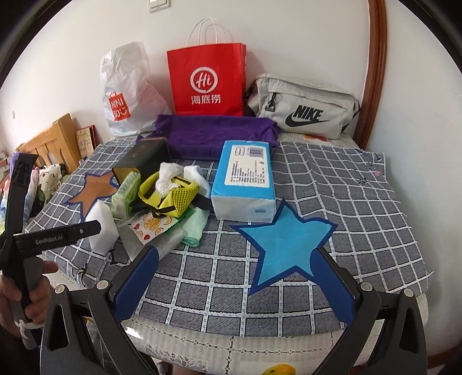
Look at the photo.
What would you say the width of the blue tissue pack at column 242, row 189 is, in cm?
8.6 cm
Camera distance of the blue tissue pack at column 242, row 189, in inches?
9.7 in
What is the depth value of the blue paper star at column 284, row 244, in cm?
24.0 cm
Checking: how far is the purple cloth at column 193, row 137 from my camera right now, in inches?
18.8 in
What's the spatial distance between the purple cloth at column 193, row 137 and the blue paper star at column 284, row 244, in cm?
38.5 cm
